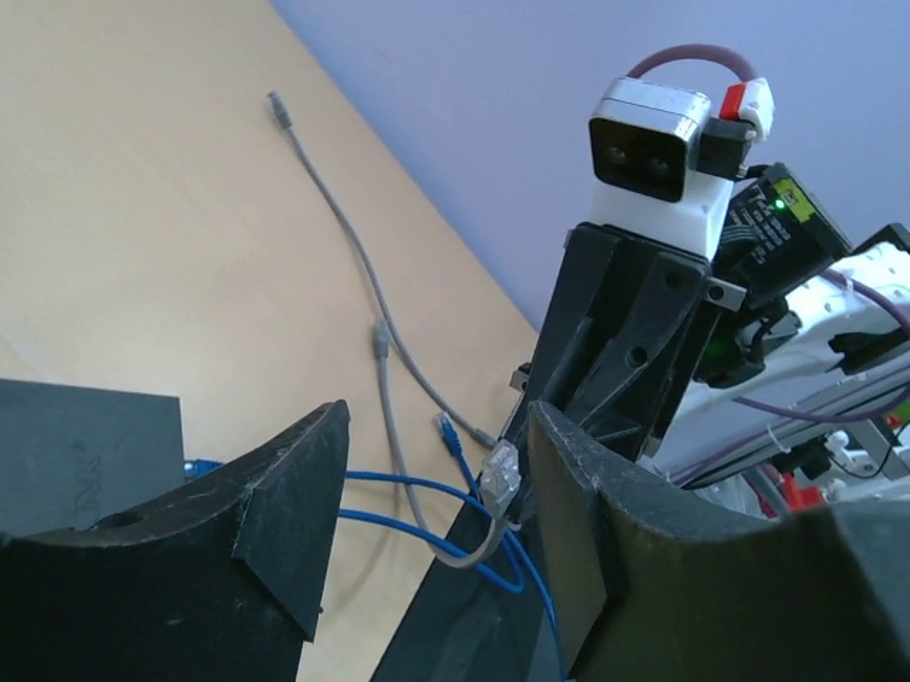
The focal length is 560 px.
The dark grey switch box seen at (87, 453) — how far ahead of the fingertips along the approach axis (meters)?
0.055 m
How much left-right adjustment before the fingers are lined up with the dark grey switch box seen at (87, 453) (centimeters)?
left 18.4 cm
